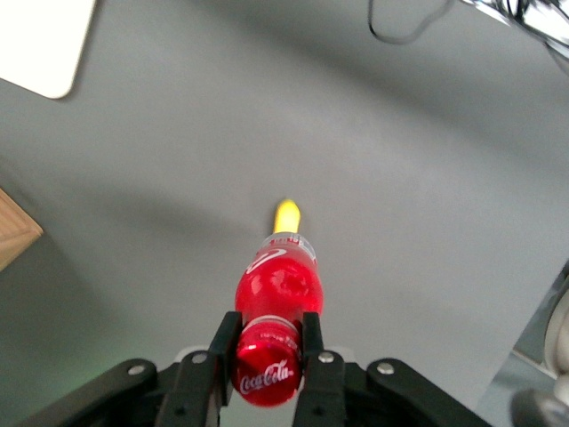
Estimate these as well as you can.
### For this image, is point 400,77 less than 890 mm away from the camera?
Yes.

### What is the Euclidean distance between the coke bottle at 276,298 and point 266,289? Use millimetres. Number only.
8

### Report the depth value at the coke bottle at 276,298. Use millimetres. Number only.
155

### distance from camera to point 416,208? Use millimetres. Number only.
659

